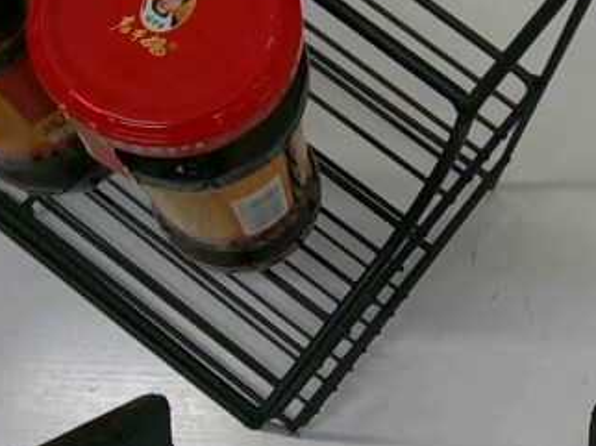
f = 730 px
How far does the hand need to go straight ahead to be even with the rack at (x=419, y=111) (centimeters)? 32.1cm
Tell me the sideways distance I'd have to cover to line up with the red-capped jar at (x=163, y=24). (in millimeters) Left 53mm
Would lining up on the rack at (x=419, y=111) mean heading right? Yes
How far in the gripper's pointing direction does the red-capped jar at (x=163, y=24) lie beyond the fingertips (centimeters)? 8.5cm
